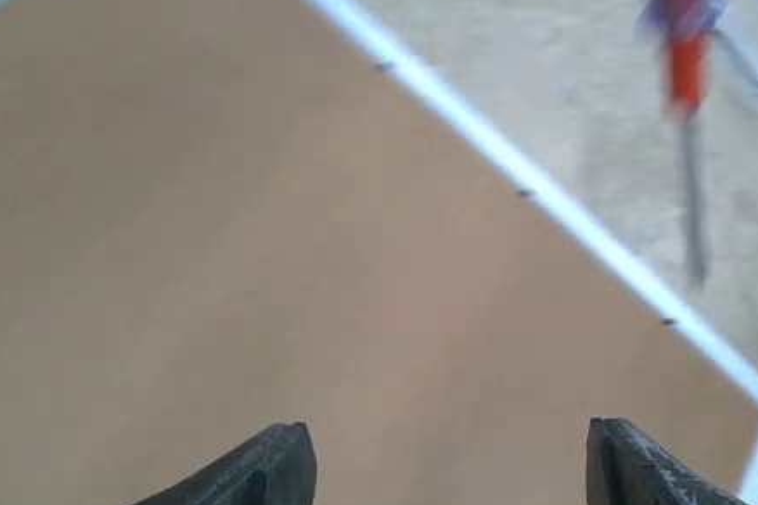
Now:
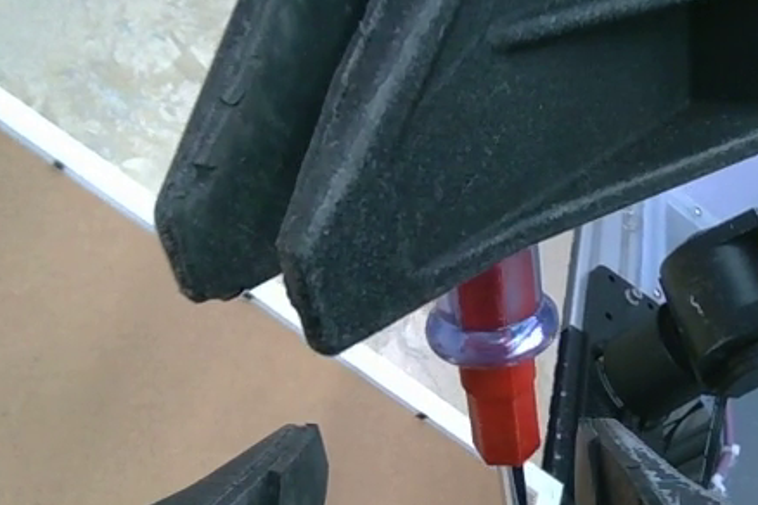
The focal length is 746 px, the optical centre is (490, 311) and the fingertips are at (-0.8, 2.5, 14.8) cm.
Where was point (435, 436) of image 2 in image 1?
[677, 344]
